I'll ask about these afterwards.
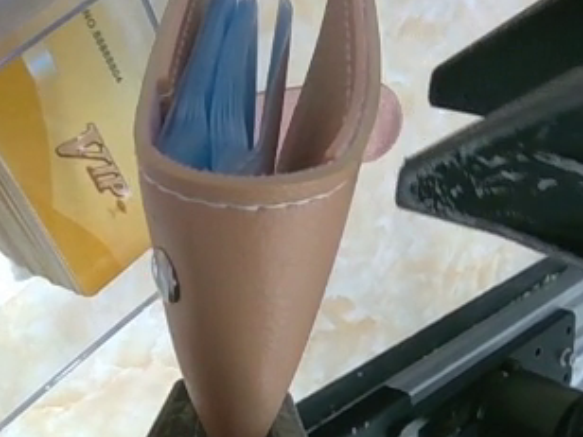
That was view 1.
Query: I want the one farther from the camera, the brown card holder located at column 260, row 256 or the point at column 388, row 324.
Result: The point at column 388, row 324.
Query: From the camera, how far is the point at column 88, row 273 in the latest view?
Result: 270mm.
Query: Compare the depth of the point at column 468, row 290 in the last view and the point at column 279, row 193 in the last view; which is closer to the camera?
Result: The point at column 279, row 193 in the last view.
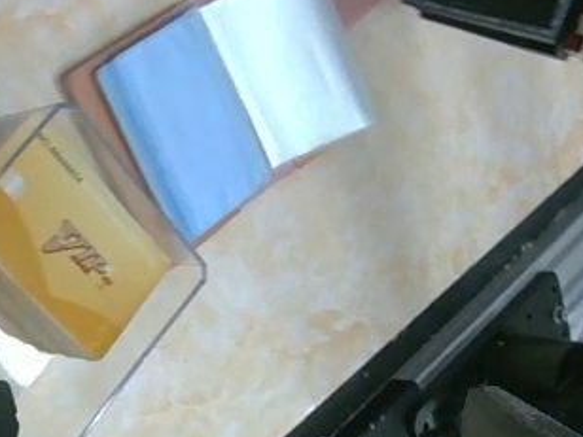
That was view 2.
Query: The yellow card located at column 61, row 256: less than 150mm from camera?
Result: No.
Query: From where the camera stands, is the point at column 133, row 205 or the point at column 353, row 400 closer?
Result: The point at column 133, row 205.
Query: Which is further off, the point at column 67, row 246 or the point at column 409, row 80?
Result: The point at column 409, row 80.
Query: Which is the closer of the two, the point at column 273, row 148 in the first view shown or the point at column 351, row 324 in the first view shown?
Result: The point at column 273, row 148 in the first view shown.
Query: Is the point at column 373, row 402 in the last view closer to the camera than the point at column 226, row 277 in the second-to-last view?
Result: No.
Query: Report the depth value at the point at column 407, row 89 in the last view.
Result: 533mm.
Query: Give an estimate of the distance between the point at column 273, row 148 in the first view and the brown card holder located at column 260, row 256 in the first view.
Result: 24mm.
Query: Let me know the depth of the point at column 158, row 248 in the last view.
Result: 344mm.
